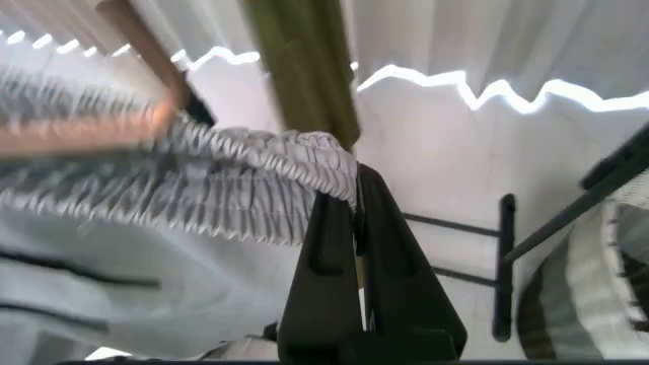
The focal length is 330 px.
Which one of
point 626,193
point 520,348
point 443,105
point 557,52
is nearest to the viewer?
point 626,193

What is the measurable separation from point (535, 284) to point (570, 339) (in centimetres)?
18.6

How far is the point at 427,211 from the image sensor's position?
100.7 cm

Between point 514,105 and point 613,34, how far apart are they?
30.1 cm

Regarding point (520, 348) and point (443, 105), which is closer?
point (520, 348)

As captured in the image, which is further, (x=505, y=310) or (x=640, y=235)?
(x=505, y=310)

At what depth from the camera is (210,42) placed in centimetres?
142.8

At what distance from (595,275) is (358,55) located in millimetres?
944

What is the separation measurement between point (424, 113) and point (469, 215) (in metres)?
0.400

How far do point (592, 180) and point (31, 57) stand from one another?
2394 mm

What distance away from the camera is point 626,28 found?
0.865m

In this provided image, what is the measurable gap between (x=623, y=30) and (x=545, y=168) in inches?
16.16

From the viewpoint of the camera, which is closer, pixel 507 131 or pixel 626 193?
pixel 626 193

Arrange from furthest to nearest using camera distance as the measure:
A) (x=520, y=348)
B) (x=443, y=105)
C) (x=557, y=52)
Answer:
(x=443, y=105), (x=557, y=52), (x=520, y=348)

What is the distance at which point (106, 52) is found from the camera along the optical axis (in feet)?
5.254

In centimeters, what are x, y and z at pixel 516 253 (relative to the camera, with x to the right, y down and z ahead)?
(47.3, 17.8, 78.7)

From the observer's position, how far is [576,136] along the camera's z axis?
102.9cm

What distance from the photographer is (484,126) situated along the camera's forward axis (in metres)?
1.102

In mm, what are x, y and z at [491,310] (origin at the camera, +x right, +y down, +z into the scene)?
(446, 343, 852)

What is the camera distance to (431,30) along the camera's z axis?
1.041m

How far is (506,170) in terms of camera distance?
40.29 inches

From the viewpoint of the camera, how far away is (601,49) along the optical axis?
932mm

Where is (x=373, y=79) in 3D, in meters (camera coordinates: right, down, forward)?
(0.198, -0.389, 1.254)
